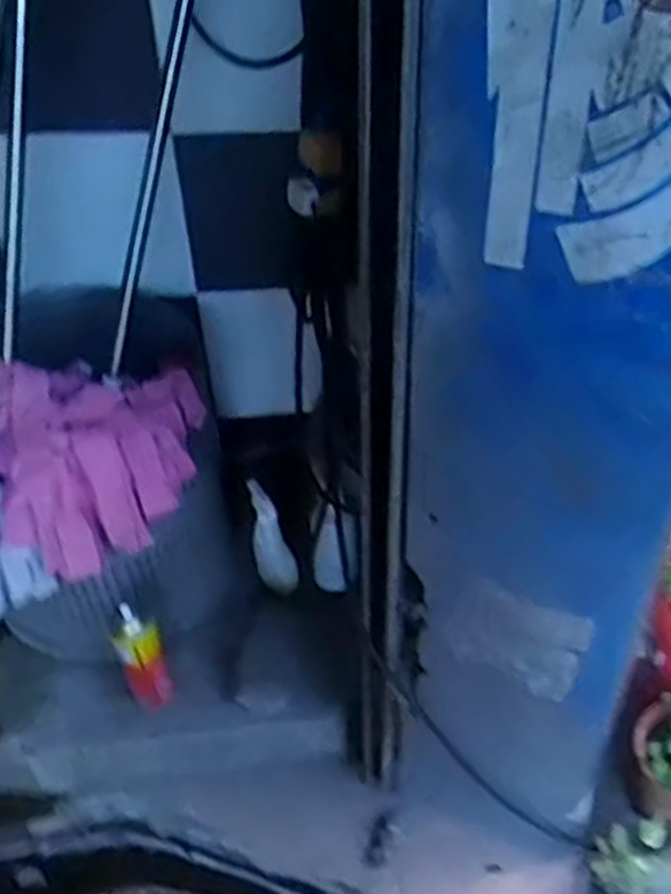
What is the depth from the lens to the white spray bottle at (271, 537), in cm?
166.4
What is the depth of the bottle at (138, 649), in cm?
145.1
